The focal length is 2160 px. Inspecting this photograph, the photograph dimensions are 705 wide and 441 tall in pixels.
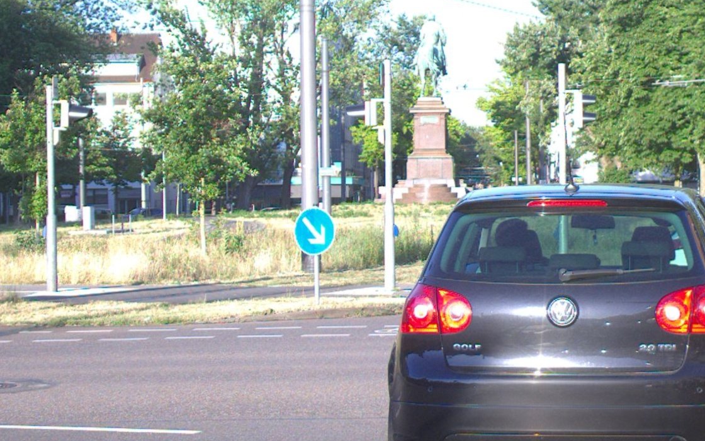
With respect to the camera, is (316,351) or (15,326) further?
(15,326)

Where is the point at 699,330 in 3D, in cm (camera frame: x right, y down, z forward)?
(155, 49, 960)

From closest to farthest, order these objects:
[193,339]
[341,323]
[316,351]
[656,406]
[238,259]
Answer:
[656,406]
[316,351]
[193,339]
[341,323]
[238,259]

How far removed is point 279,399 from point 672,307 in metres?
6.05

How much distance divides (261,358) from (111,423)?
508 cm

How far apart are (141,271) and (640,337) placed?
28309mm

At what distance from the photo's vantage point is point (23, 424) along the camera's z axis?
45.5 ft

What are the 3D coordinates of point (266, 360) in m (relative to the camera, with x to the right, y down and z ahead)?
(-0.73, 1.18, 18.48)

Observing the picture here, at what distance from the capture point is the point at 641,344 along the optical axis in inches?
362

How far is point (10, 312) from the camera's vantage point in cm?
2768

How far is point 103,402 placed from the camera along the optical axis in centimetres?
1506

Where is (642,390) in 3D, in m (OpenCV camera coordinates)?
(1.24, 0.72, 9.21)

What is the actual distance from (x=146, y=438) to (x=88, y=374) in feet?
14.9

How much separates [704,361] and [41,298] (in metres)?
21.7

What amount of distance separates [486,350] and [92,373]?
8459 millimetres

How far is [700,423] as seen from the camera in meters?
9.12

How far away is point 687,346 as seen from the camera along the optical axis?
9.25 metres

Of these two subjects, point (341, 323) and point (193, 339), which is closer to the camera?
point (193, 339)

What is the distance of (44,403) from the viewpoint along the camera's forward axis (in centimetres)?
1504

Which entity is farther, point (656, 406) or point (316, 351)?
point (316, 351)

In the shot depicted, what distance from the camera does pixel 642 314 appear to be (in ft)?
30.4

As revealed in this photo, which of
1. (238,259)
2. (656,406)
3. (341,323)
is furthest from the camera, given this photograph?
(238,259)

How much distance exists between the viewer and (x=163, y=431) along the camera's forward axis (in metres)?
13.1
